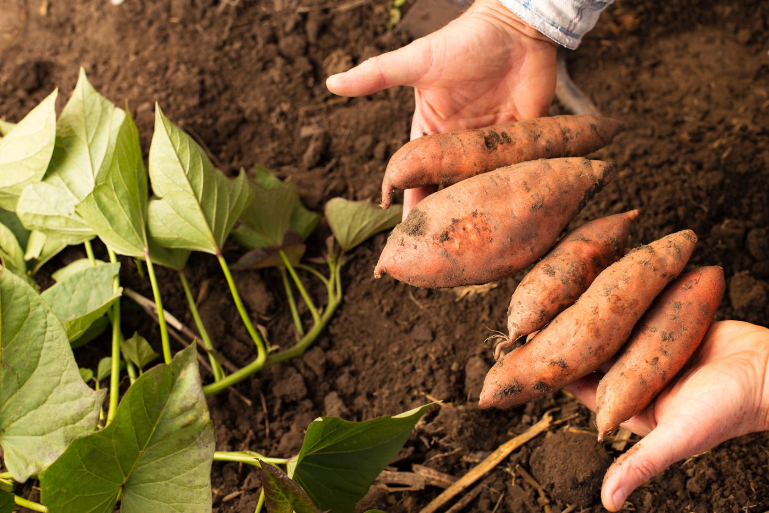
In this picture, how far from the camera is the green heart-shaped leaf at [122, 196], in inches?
It's 21.6 in away.
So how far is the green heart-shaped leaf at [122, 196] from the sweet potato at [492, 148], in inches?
9.8 in
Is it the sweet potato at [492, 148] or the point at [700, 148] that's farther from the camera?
the point at [700, 148]
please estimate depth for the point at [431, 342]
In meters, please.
Around 0.599 m.
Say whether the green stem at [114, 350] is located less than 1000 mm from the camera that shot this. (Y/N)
Y
